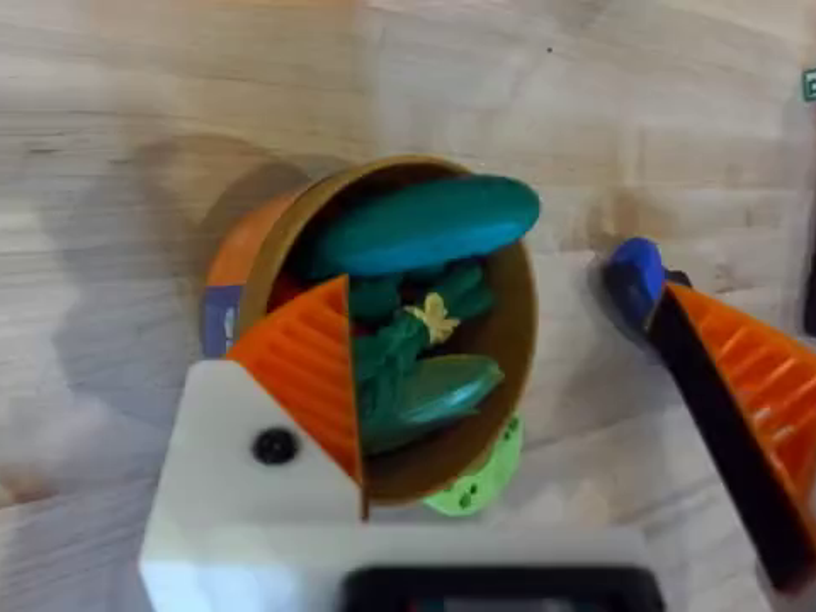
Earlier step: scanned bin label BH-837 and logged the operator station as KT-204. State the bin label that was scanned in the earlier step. BH-837
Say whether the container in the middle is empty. No, it isn't
Judging by the image, how wide do you think the dark green vegetable at (x=425, y=225) is (metres)? Answer in JSON. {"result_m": 0.035}
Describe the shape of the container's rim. Round, like an oval
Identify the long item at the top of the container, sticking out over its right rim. It is a smooth, dark green toy vegetable that looks like a cucumber.
How long is it, the dark green vegetable at (x=425, y=225) (metres)? Answer in JSON. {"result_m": 0.093}
